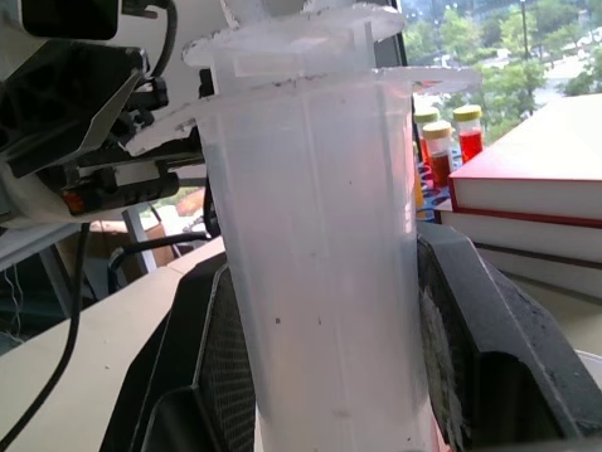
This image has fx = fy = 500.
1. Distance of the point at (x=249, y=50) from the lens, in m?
Around 0.078 m
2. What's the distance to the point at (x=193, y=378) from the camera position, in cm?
Around 6.4 cm
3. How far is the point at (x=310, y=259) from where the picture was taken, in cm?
Around 7.8 cm
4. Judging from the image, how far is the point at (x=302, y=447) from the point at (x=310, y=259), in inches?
Around 1.5 in
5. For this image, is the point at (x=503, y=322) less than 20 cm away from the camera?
Yes
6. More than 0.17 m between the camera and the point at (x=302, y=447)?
No
